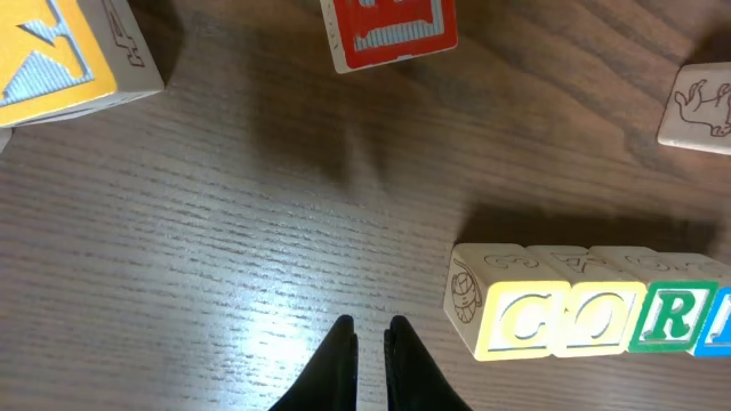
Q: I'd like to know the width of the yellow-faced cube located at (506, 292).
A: 0.04 m
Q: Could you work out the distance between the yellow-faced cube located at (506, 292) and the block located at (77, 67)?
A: 0.13 m
